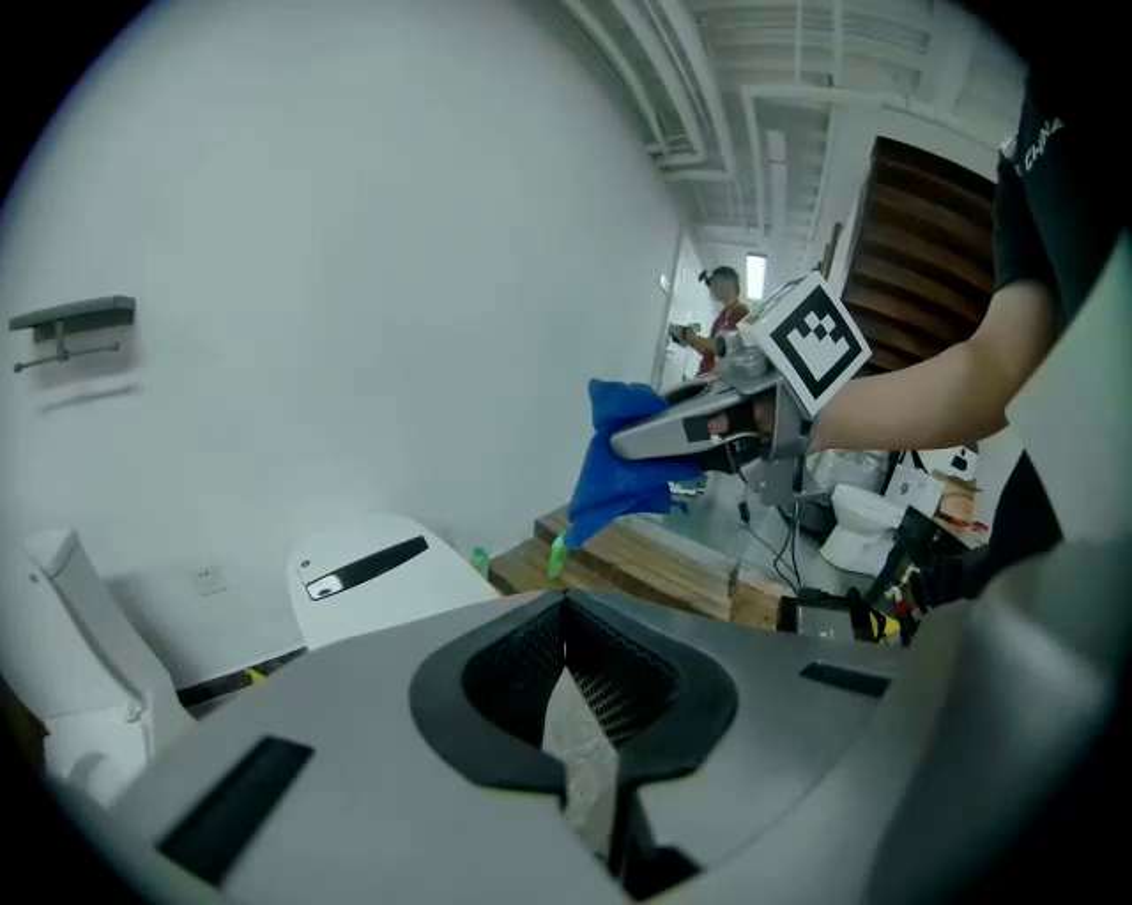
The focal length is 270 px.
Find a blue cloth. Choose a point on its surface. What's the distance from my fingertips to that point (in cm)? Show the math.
Where the fingertips would meet: pixel (582, 577), depth ≈ 11.0 cm
Blue cloth: pixel (614, 485), depth ≈ 21.8 cm
Ahead = object depth - fingertip depth = 21.8 - 11.0 = 10.8 cm
Right of the fingertips ≈ 3.3 cm
Down from the fingertips ≈ -2.8 cm
Total distance = sqrt(ahead^2 + right^2 + down^2) = sqrt(10.8^2 + 3.3^2 + (-2.8)^2) = 11.6 cm
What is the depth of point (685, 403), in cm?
18.7
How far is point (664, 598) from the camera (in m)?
1.048
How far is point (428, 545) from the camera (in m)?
0.652
